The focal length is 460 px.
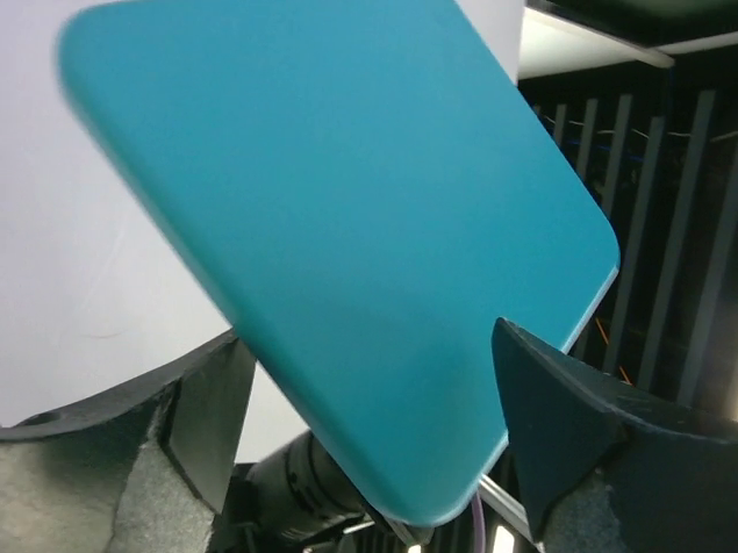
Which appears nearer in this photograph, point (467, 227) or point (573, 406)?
point (573, 406)

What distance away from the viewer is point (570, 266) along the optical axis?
7.31 inches

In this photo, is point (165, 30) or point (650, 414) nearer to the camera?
point (650, 414)

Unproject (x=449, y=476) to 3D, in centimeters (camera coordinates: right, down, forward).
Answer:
(2.4, 6.1, 13.8)

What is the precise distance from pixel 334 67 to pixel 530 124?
95 millimetres

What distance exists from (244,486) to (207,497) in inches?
8.23

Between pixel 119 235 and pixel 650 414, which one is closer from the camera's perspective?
pixel 650 414

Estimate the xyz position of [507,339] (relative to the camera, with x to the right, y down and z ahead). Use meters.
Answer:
(0.041, 0.019, 0.135)

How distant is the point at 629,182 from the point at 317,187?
2345mm

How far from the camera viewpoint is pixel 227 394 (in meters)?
0.12

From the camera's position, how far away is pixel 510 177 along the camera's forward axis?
18.5cm

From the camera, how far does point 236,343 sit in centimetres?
13.0

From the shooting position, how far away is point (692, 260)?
186.0cm

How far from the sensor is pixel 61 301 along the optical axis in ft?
1.87

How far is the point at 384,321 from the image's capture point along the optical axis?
135mm

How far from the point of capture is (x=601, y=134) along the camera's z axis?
2.18 m

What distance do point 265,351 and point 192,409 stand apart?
0.03 m

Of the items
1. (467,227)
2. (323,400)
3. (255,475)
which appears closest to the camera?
(323,400)

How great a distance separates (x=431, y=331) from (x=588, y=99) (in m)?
2.47

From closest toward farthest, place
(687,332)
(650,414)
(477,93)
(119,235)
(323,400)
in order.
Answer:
(650,414) < (323,400) < (477,93) < (119,235) < (687,332)

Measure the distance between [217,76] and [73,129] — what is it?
0.52m

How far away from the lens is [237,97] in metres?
0.14

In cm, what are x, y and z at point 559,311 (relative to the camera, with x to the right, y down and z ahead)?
(7.4, 1.4, 17.6)
